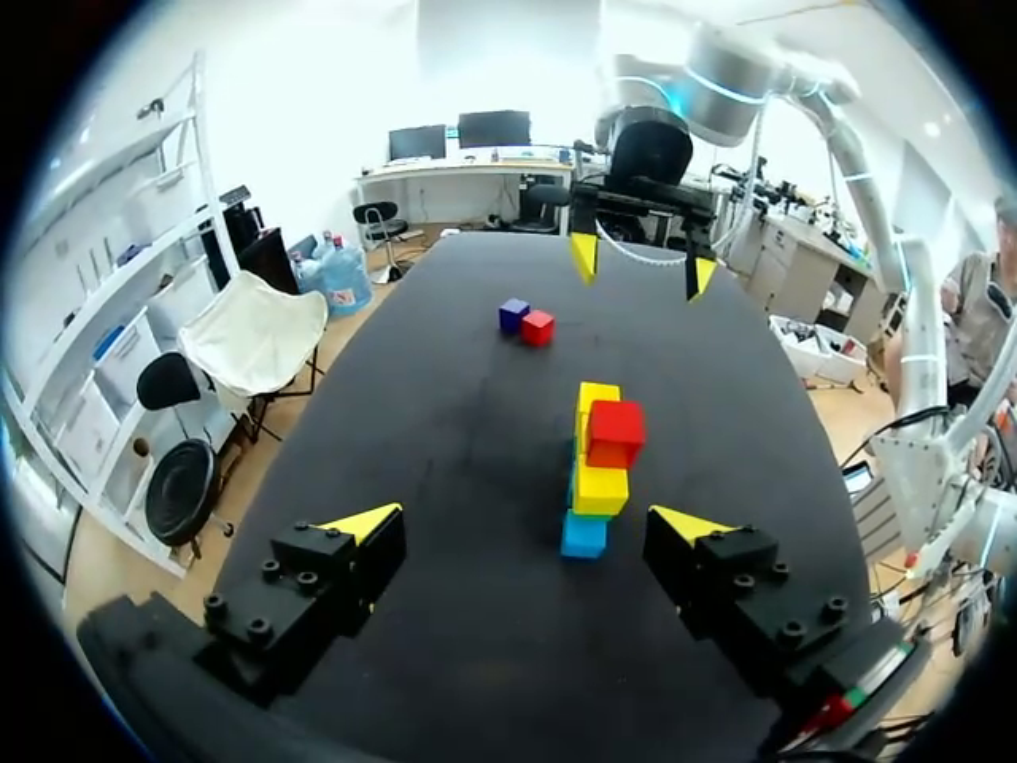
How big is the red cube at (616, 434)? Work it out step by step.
Real size ≈ 4.1 cm
Edges: (616, 401), (616, 468)
Size in the image = 468 - 401 = 67 px
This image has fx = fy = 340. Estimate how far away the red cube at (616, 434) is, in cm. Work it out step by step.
Distance from the camera = focal length × real size / size in the image = 340 × 4.1 / 67 = 20.8 cm
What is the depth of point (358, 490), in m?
0.28
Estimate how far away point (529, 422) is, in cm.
34.4
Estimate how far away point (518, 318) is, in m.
0.44
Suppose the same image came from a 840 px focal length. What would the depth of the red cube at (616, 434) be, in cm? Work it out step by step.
Distance from the camera = focal length × real size / size in the image = 840 × 4.1 / 67 = 51.4 cm
